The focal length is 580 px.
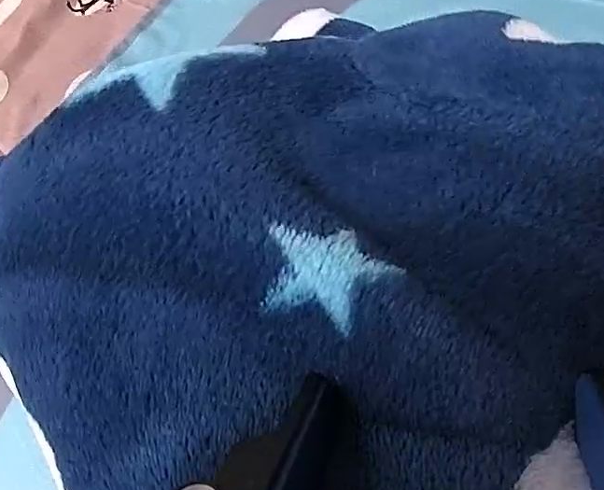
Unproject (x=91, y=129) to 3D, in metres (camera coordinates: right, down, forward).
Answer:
(-0.061, -0.031, 0.153)

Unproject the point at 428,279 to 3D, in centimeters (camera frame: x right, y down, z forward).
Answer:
(2.4, 0.7, 11.1)

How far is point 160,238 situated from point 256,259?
1.00 inches

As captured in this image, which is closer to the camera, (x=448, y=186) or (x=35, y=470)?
(x=448, y=186)

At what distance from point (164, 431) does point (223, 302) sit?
3.0 cm

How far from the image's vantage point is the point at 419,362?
0.340 ft

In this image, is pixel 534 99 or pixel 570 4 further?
pixel 570 4

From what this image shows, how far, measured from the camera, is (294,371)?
0.111 meters

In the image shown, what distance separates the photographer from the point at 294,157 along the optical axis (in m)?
0.132

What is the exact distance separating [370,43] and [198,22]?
20.94 inches

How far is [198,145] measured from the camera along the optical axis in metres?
0.137

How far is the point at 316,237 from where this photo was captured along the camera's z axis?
119 millimetres

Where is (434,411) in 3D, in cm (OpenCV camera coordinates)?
(2.3, 3.0, 10.0)

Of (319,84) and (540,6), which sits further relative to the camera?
(540,6)

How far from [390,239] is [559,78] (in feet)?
0.199

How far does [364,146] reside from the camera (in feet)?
0.426

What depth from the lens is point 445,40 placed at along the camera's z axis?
14.5 centimetres

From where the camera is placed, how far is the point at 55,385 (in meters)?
0.129

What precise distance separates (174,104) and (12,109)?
2.113ft

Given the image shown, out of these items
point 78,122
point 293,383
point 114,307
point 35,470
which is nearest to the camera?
point 293,383

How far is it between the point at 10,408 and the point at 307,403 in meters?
0.282

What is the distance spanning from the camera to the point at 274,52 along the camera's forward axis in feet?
0.484

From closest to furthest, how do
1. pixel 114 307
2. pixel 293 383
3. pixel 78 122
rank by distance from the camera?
pixel 293 383 < pixel 114 307 < pixel 78 122
